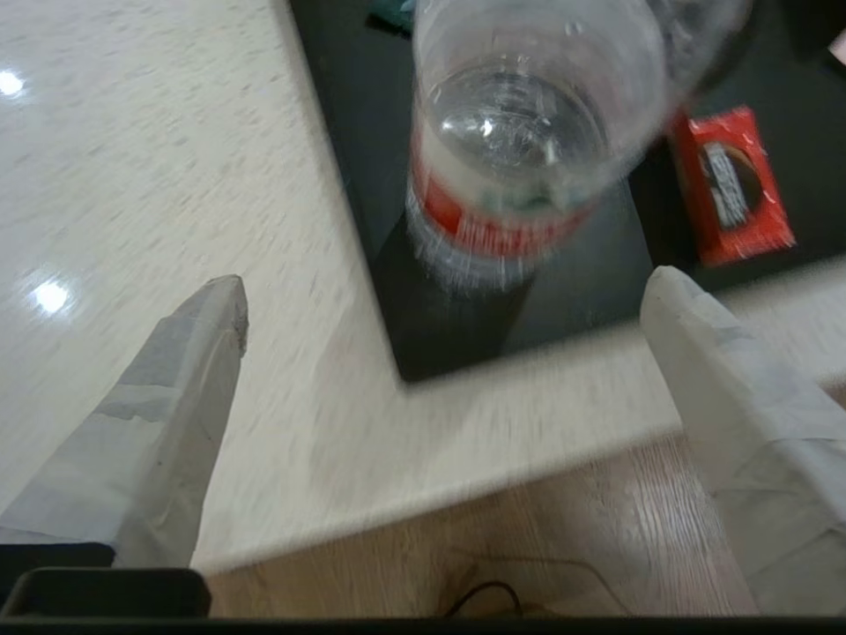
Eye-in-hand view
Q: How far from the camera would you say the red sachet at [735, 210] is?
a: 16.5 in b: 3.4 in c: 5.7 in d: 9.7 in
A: d
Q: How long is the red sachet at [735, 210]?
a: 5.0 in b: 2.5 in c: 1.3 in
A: b
